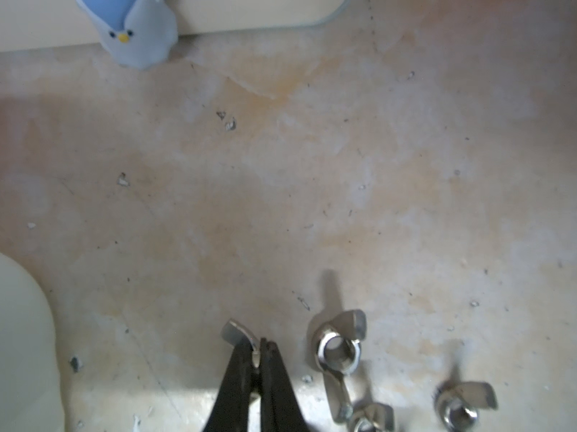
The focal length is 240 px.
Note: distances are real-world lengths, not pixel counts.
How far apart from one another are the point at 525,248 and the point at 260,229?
0.392ft

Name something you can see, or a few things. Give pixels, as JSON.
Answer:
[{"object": "silver wing nut", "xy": [233, 332]}]

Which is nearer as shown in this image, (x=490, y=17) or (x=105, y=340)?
(x=105, y=340)

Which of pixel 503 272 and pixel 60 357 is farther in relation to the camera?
pixel 503 272

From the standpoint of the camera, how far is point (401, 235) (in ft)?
0.379

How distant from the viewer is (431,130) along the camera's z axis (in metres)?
0.119

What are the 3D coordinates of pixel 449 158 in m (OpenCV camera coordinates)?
(0.072, -0.025, 0.120)

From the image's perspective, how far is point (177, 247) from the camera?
104 mm

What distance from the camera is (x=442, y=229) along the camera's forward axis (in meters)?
0.118

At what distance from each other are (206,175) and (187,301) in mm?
54

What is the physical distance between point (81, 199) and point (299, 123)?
0.104 m

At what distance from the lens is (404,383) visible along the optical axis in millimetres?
113

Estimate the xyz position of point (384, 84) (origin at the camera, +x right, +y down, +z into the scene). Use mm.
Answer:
(43, -57, 118)

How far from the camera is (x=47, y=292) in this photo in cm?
9.6

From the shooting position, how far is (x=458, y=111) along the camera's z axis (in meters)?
0.121

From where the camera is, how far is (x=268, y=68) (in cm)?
11.2

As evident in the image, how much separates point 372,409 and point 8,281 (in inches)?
6.49
